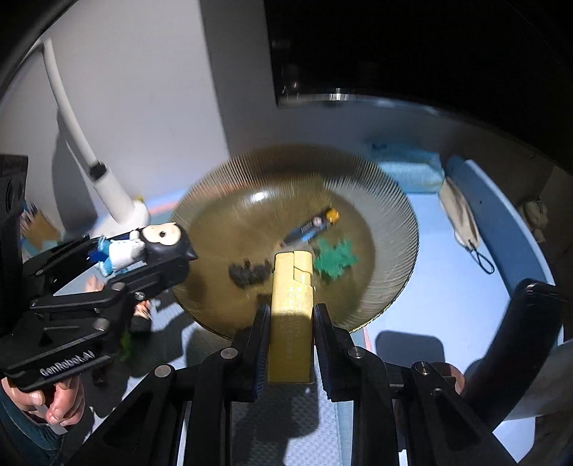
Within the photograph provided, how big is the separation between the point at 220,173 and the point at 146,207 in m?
0.19

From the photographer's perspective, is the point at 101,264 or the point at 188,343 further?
the point at 188,343

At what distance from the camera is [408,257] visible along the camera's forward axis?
0.18 m

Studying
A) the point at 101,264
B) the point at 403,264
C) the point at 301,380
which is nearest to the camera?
the point at 301,380

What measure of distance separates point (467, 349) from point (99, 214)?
74.0 cm

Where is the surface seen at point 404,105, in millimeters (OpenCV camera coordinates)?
(136, -174, 191)

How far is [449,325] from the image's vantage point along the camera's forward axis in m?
0.20

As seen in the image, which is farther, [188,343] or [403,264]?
[188,343]

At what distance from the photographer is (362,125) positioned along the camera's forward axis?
1.034 ft

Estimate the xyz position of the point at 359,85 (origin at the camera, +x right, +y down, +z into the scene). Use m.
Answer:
(0.076, -0.181, 0.179)

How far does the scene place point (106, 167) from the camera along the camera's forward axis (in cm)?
26.7

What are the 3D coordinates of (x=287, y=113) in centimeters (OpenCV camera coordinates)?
(-0.1, -21.8, 29.7)

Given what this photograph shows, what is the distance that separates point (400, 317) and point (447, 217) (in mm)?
208

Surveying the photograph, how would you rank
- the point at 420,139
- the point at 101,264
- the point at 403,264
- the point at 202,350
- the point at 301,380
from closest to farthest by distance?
the point at 301,380
the point at 101,264
the point at 403,264
the point at 202,350
the point at 420,139

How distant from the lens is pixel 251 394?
62 mm

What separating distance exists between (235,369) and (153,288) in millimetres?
72

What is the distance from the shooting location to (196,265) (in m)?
0.23

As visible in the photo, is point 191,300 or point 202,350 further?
point 202,350

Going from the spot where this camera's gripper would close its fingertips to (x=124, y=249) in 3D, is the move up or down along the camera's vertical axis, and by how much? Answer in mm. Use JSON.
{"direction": "up", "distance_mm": 39}

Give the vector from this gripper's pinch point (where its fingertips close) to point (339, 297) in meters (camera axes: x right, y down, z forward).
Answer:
(0.053, 0.010, 0.099)

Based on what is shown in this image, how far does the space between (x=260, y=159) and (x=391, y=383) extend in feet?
0.99

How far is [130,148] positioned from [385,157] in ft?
1.46

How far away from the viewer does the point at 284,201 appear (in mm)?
311

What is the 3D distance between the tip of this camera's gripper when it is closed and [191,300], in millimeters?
110

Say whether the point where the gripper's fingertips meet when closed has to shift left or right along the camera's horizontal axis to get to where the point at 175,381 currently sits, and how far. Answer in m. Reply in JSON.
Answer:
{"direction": "left", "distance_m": 0.041}

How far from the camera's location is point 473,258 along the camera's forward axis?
247 mm

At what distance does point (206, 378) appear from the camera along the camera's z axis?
0.200 ft
